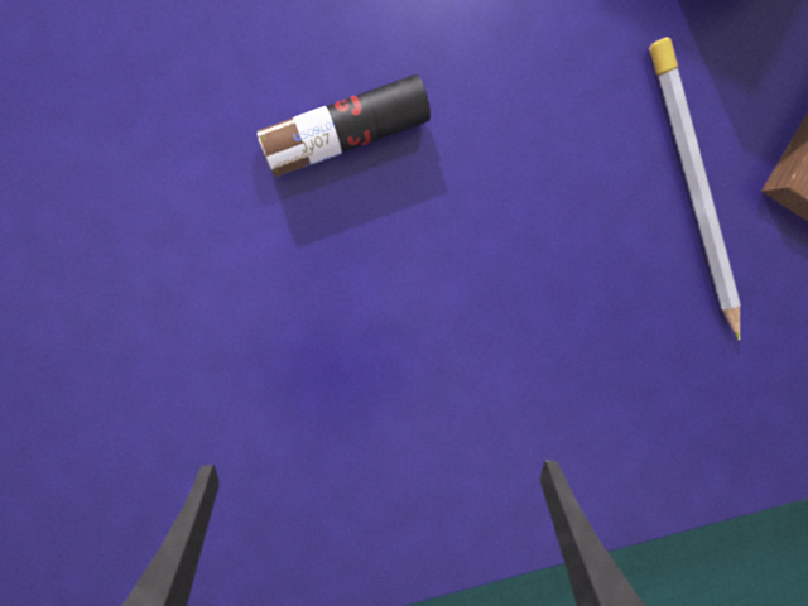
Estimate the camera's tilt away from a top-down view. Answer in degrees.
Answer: 9 degrees
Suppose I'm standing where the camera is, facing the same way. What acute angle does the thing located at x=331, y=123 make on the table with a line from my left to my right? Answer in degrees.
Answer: 20 degrees
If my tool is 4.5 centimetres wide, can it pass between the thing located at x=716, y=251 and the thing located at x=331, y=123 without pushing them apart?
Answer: Yep
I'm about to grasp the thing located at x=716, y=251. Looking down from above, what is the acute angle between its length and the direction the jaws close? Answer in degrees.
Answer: 71 degrees
